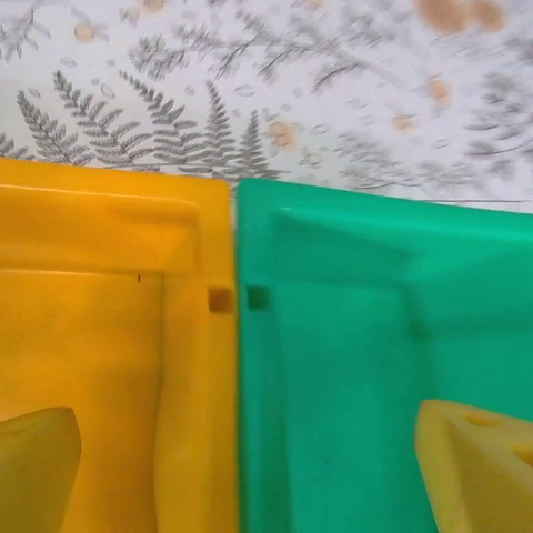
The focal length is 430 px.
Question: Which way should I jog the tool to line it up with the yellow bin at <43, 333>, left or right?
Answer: Left.

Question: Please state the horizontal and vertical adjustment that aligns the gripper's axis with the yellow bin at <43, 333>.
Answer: Left 7.7 centimeters; down 2.4 centimeters.

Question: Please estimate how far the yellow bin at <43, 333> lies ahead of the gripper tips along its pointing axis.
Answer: 6.9 centimeters.

